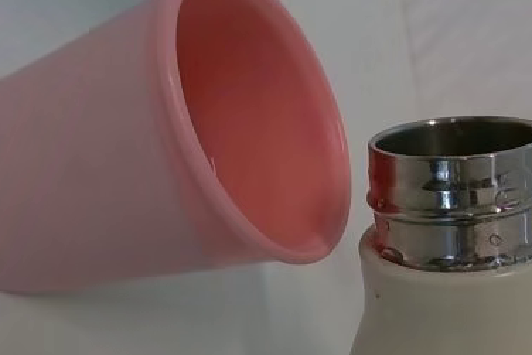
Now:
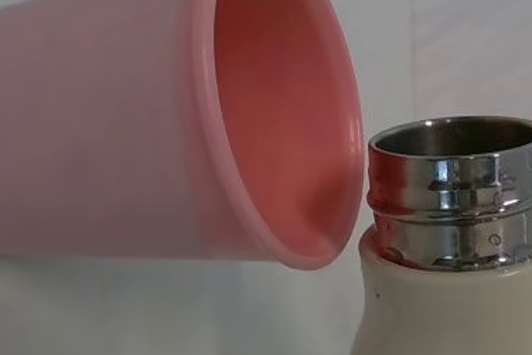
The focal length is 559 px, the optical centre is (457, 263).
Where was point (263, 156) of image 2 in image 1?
[257, 171]
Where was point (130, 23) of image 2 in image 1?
[107, 64]
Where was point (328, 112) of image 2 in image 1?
[309, 122]
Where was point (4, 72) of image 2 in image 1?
[14, 125]
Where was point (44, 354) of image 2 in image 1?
out of view
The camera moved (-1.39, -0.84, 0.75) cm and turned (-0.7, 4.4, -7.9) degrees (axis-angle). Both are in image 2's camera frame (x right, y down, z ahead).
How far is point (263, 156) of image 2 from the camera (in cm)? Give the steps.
Match in image 1: (257, 171)
Lens distortion: small
Corrected for the turn = (257, 171) rotated by (0.7, -4.4, 7.9) degrees = (222, 131)
Disparity in x = 222 - 263 = -41 px
Pixels from centre = 222 - 457 = -235 px
Depth = (focal length * move right - pixels from centre * move ahead) / disparity = (559 * (-1.39) - (-235) * 0.75) / (-41) = (-777.01 - (-176.25)) / (-41) = -600.76 / (-41) = 14.7 cm
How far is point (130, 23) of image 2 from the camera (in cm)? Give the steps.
Match in image 1: (107, 64)
Lens distortion: small
Corrected for the turn = (107, 64) rotated by (0.7, -4.4, 7.9) degrees = (76, -6)
Disparity in x = 76 - 130 = -54 px
Pixels from centre = 76 - 457 = -381 px
Depth = (focal length * move right - pixels from centre * move ahead) / disparity = (559 * (-1.39) - (-381) * 0.75) / (-54) = (-777.01 - (-285.75)) / (-54) = -491.26 / (-54) = 9.1 cm
